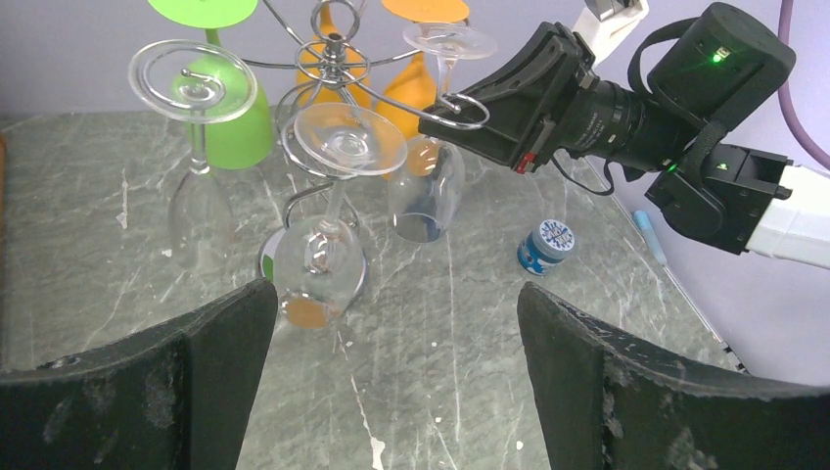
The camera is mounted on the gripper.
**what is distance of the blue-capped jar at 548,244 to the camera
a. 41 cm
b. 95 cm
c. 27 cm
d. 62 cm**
d. 62 cm

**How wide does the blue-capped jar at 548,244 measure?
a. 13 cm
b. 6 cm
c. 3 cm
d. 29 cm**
b. 6 cm

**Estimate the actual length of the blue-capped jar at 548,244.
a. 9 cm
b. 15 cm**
a. 9 cm

